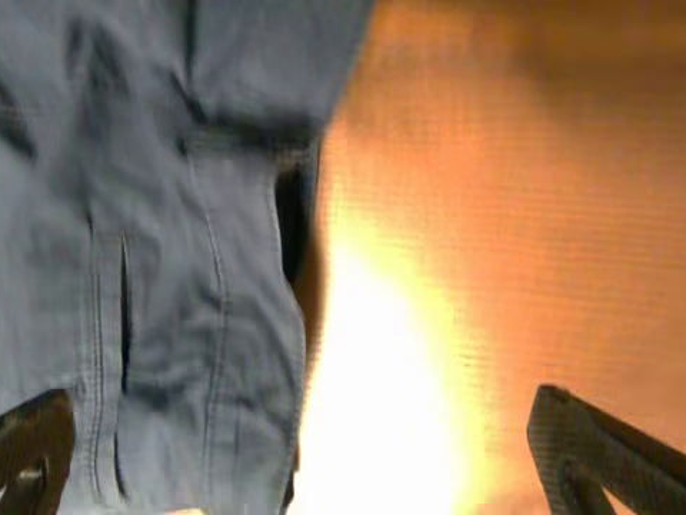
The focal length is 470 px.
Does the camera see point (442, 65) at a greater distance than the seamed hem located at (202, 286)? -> nope
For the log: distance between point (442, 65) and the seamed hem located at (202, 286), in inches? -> 5.6
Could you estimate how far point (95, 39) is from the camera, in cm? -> 19.4
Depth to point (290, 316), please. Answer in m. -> 0.214
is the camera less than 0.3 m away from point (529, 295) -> yep
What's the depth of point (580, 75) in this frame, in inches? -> 7.1
